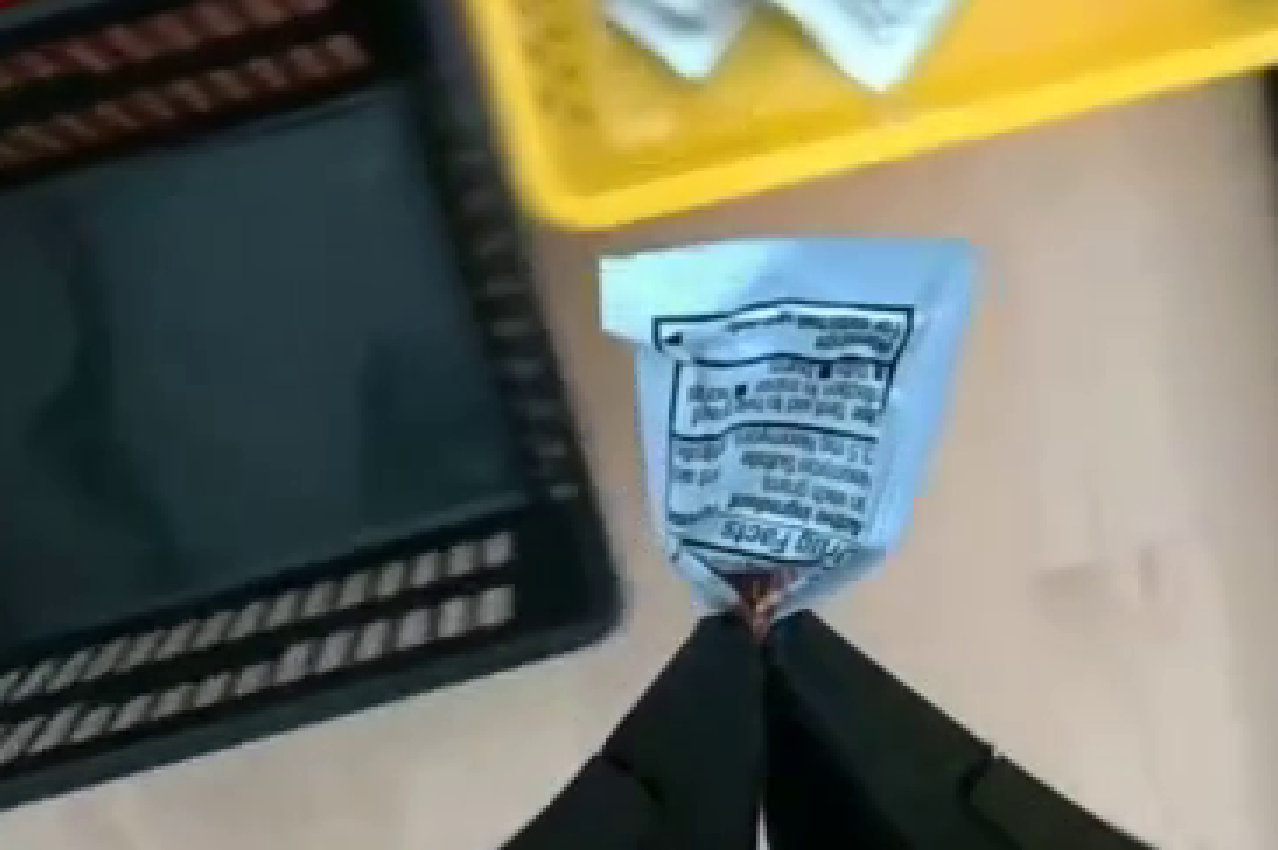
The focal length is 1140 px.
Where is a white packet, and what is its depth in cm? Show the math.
Position in the image: (772, 445)
Edges: (786, 239), (786, 610)
Apparent size = 610 - 239 = 371 px
True size ≈ 3.3 cm
Depth = focal length × true size / apparent size = 1140 × 3.3 / 371 = 10.1 cm
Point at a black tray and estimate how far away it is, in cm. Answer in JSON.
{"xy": [148, 704], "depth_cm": 18.3}
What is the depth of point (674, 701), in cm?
8.3
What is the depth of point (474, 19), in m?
0.156
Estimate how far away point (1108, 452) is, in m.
0.225
